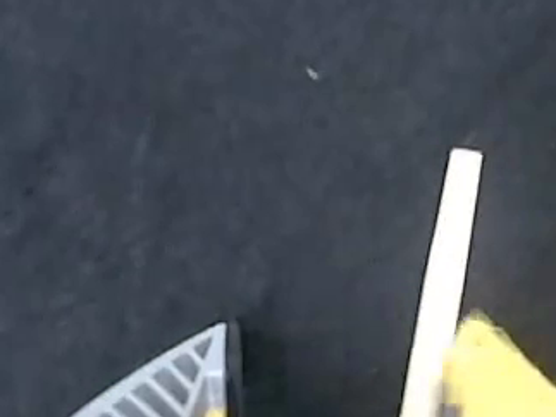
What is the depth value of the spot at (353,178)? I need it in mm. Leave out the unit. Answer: 122
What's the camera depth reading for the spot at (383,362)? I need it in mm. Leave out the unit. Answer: 126
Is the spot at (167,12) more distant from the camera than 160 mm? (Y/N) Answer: N
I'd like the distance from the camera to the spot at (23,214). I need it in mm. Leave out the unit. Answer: 119
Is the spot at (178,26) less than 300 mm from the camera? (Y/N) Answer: Y
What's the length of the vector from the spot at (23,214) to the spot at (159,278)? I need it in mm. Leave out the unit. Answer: 23
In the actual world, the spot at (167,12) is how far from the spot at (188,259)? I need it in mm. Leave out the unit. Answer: 37
